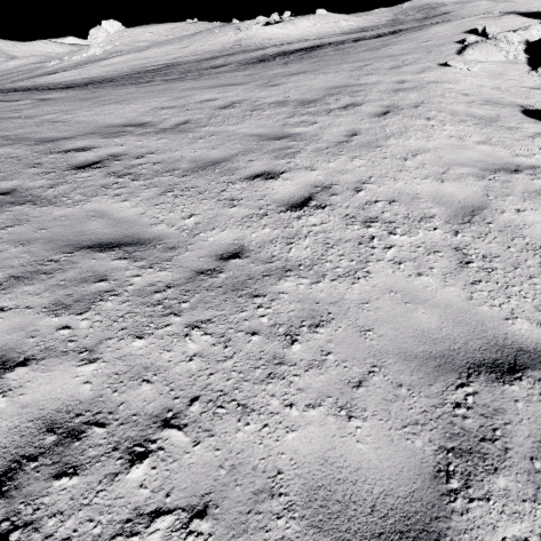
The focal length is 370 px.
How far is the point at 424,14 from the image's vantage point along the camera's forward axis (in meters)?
44.3

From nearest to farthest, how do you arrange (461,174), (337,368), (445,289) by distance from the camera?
(337,368)
(445,289)
(461,174)

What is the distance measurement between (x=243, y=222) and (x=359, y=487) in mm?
3367

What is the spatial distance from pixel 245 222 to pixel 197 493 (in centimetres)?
322

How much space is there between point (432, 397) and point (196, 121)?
816 cm

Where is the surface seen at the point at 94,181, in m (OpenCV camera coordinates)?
(-2.75, -1.41, 6.16)

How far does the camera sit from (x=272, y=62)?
16.3m

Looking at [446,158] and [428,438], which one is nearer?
[428,438]

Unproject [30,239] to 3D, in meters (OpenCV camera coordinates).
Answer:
(-2.76, -0.36, 4.60)

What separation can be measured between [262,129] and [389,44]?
10.7 m

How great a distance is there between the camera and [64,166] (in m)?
6.82

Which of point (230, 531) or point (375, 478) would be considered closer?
point (230, 531)

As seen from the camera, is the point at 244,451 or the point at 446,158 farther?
the point at 446,158

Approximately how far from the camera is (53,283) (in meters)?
3.79

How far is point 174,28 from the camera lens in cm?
5390

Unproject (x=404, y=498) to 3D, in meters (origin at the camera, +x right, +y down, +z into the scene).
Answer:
(0.74, 1.25, 1.93)

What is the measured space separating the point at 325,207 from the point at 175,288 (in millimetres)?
2241

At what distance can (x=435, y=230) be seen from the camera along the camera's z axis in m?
4.27

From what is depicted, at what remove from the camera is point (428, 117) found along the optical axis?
284 inches

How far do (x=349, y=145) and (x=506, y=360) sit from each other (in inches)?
187

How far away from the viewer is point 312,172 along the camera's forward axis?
18.5 feet

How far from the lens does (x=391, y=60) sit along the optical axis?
39.3ft

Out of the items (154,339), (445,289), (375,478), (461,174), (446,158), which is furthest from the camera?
(446,158)
